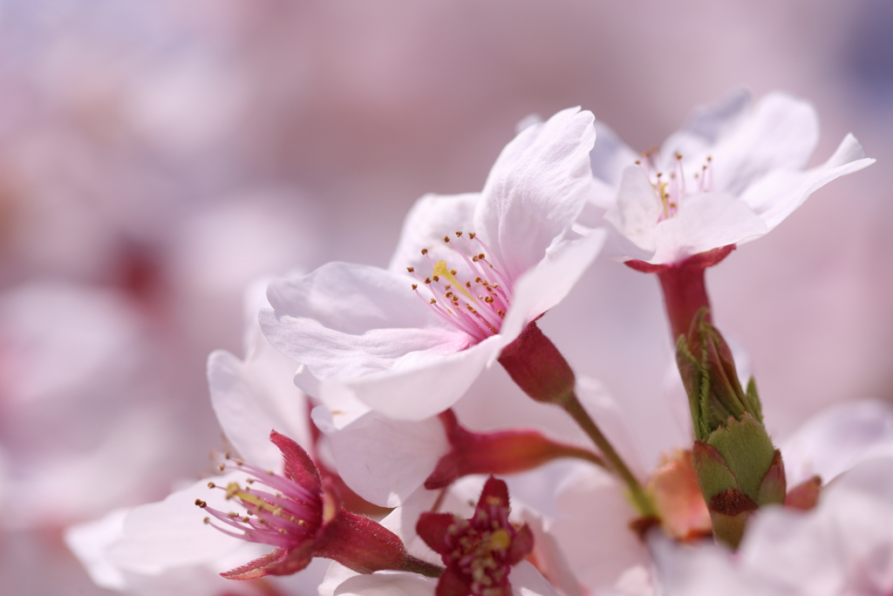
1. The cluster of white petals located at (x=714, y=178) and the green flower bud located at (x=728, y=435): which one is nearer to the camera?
green flower bud
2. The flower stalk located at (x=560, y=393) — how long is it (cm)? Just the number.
1.9
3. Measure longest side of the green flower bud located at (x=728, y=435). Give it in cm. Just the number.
1.8
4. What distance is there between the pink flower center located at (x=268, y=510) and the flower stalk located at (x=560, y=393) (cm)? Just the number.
2.6
